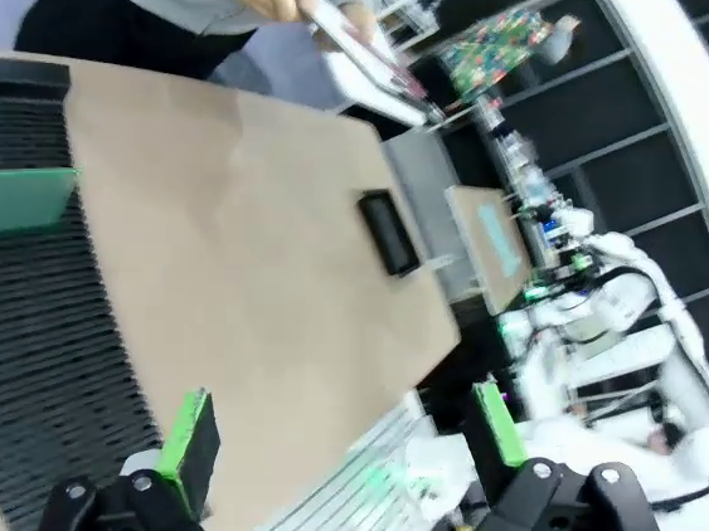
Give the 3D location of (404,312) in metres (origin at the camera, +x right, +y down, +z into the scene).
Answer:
(0.102, 0.095, 0.916)

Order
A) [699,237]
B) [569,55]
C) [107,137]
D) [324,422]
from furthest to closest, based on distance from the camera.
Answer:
1. [569,55]
2. [699,237]
3. [324,422]
4. [107,137]

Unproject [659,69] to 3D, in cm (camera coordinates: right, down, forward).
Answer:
(288.5, -185.2, 334.4)

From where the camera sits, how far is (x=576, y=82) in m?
3.970

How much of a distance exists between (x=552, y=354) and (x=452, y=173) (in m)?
2.615

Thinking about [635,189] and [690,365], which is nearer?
[690,365]

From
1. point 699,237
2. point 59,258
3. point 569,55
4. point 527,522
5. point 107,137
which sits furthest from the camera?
point 569,55

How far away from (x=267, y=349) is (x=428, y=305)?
1.762ft

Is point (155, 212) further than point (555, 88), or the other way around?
point (555, 88)

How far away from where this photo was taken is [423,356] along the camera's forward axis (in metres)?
0.916

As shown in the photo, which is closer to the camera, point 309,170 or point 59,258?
point 59,258

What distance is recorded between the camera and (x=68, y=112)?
42.2 centimetres

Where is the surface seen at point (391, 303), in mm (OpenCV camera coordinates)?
(71, 75, 885)

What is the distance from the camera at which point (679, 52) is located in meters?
3.201

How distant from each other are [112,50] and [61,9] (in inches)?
4.49

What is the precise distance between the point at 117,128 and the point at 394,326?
59.8 centimetres

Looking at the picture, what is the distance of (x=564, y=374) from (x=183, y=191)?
2.695m

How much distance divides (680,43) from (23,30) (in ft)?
15.877

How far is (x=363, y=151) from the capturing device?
104.0 cm

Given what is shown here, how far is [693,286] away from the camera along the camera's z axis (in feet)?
12.089

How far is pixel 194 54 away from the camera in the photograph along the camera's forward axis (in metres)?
0.672

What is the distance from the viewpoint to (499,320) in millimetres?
1893

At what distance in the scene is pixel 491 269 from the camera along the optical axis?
1.995 meters
